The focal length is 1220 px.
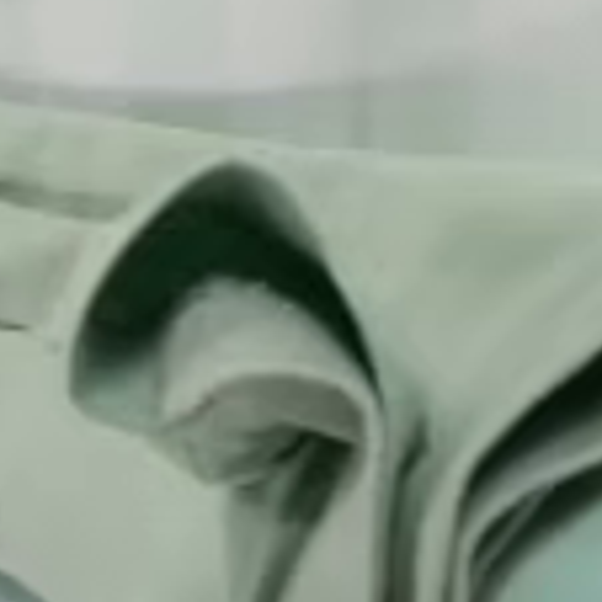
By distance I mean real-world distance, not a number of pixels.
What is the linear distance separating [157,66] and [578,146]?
141 millimetres

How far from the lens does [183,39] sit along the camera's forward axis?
398mm

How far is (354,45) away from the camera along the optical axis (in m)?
0.37

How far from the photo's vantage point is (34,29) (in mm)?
427

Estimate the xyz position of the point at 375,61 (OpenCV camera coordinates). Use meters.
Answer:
(0.022, -0.068, 0.365)

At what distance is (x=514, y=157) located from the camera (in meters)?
0.34

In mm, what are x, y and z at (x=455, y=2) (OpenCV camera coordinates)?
(43, -82, 353)

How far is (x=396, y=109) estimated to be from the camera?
36.2 cm

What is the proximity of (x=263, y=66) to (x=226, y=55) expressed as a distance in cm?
1.4

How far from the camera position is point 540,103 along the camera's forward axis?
34.1 centimetres

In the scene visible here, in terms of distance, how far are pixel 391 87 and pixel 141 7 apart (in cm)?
9.4

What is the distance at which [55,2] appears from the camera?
16.63 inches

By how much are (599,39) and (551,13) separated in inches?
0.61

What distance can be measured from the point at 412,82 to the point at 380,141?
19 mm

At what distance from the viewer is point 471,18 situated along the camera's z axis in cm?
35.1

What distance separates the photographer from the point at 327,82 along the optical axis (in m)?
0.37

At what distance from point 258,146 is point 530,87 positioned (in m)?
0.09

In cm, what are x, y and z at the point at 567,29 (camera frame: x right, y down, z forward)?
(7.1, -7.1, 33.7)
